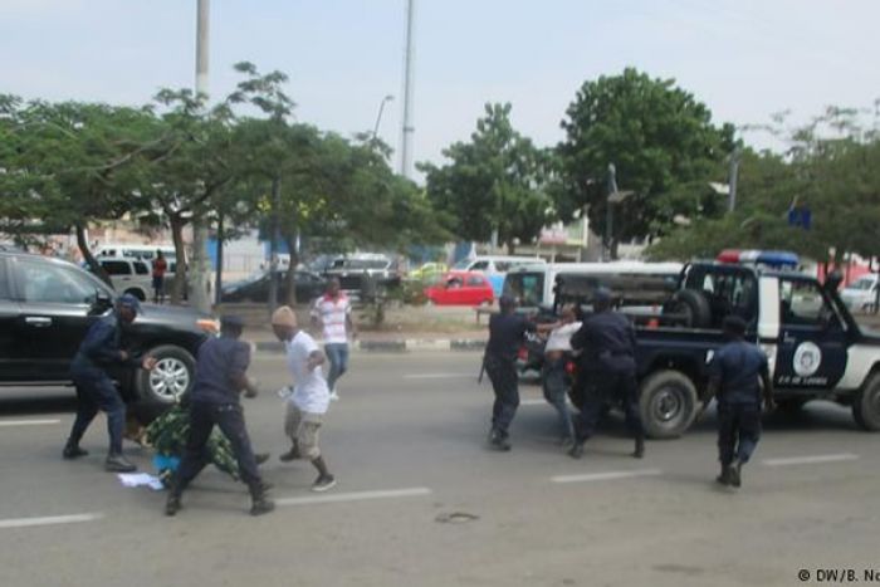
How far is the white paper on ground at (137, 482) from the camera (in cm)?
739.1
